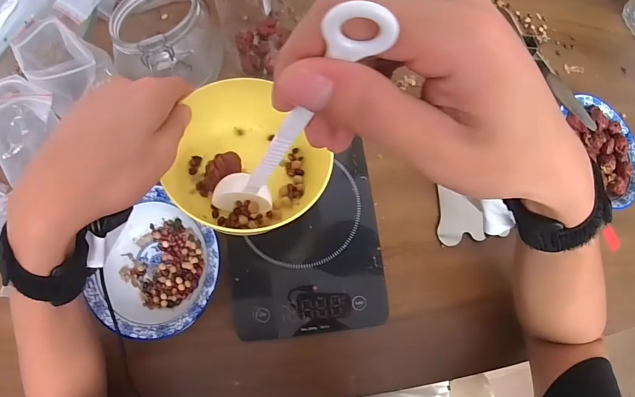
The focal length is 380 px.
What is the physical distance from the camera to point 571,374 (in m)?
0.241

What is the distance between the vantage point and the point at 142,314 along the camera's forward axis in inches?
13.02

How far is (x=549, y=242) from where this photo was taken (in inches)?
7.03

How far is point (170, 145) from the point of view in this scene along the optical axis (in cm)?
21.8

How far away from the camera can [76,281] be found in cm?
19.8

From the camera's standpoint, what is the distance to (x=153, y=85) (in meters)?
0.201

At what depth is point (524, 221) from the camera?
0.186 m

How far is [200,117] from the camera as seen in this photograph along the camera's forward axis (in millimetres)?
291
